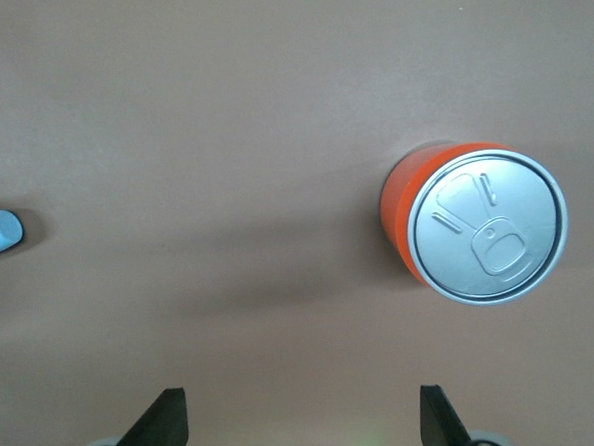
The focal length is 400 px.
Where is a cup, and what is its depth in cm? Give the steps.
Location: (7, 229)
Edge pixels: (12, 212), (12, 248)
Size in pixels = 248 − 212 = 36 px
Real size ≈ 5.6 cm
Depth = focal length × real size / size in pixels = 400 × 5.6 / 36 = 62.2 cm
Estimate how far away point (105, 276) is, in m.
0.648
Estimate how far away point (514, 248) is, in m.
0.412
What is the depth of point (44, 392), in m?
0.700
